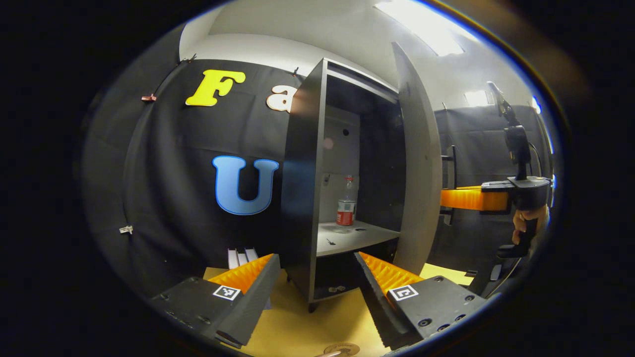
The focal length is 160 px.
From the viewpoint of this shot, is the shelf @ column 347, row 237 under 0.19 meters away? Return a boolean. False
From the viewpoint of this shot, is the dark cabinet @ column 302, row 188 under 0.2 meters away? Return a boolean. False
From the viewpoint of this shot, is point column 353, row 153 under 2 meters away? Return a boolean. True
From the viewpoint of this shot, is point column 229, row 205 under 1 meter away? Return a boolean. True
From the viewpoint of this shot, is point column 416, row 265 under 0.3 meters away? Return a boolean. False
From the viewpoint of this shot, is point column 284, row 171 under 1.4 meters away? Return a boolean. True
